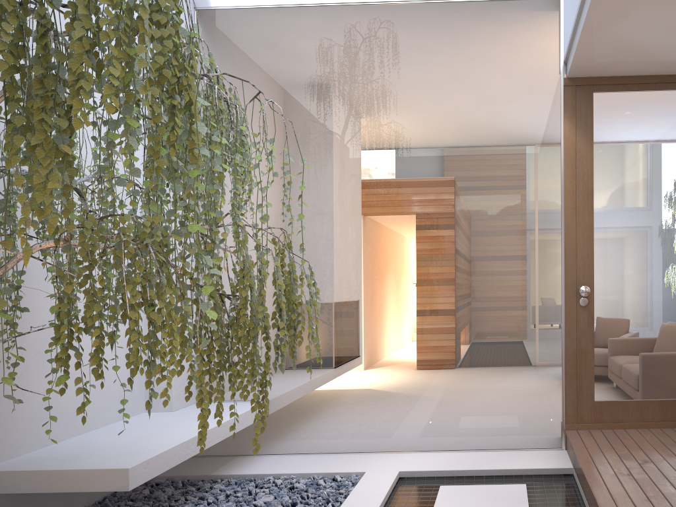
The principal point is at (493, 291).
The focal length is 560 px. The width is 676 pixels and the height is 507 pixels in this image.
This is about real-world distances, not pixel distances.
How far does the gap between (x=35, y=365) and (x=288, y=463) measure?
60.6 inches

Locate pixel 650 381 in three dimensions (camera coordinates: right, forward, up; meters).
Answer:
(1.11, 3.89, -0.64)

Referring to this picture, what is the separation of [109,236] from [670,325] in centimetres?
331

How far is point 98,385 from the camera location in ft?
10.6

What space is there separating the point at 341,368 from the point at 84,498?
1.58 metres

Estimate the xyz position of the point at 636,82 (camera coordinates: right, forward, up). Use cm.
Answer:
(96, 386, 145)

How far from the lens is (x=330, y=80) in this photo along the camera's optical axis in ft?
12.8

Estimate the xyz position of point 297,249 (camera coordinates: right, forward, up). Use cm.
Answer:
(-139, 391, 29)

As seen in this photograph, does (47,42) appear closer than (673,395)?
Yes

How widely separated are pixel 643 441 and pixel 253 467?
2549mm

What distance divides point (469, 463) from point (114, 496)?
211 cm

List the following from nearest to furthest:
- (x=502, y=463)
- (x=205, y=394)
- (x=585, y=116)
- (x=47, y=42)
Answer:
(x=47, y=42) → (x=205, y=394) → (x=502, y=463) → (x=585, y=116)

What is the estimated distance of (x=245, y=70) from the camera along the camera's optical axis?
391 cm

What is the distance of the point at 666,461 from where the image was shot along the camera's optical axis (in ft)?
10.3

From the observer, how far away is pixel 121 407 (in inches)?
134

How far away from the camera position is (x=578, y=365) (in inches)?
153

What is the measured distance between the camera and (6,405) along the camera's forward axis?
8.60ft

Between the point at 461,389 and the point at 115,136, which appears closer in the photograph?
the point at 115,136

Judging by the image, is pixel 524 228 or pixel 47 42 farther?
pixel 524 228

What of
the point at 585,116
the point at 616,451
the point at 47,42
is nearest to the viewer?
the point at 47,42

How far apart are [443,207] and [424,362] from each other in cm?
109

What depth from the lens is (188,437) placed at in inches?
117

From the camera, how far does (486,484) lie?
3.24 meters
